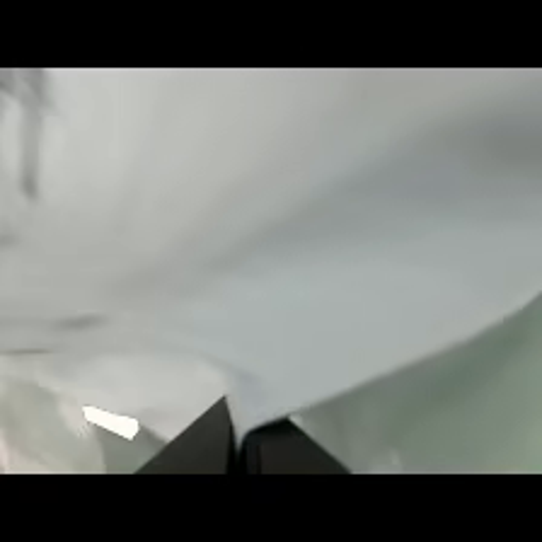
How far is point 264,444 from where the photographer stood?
151mm

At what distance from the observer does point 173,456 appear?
140mm

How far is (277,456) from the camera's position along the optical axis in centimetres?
14.3
